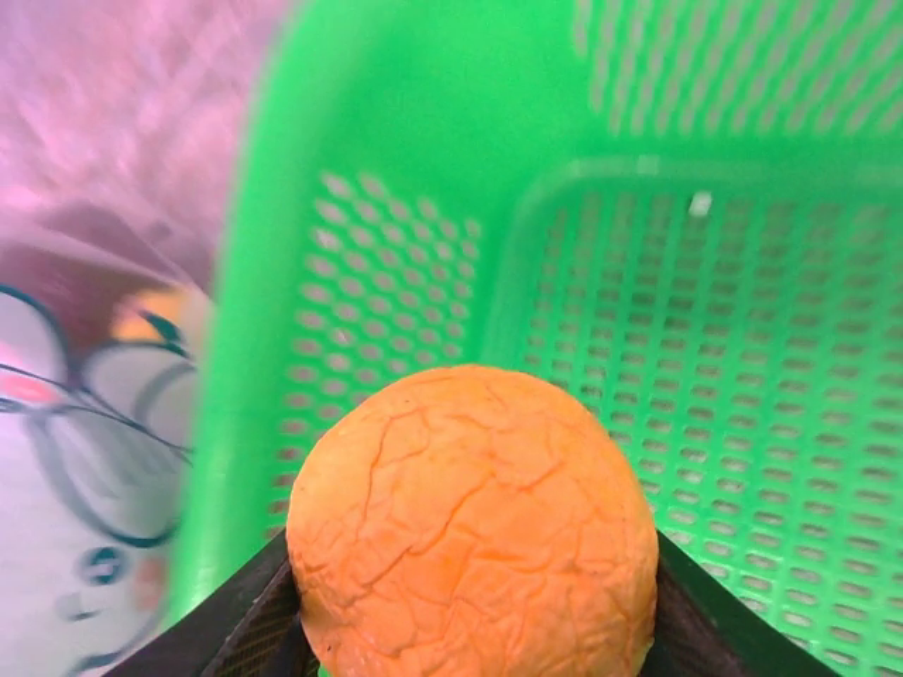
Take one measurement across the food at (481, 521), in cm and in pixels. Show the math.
Physical size ≈ 4.8 cm
Edges: (288, 521), (652, 521)
Size in the image = 652 - 288 = 364 px
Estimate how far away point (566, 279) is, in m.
0.198
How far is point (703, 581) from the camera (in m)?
0.066
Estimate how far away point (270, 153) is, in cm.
13.5
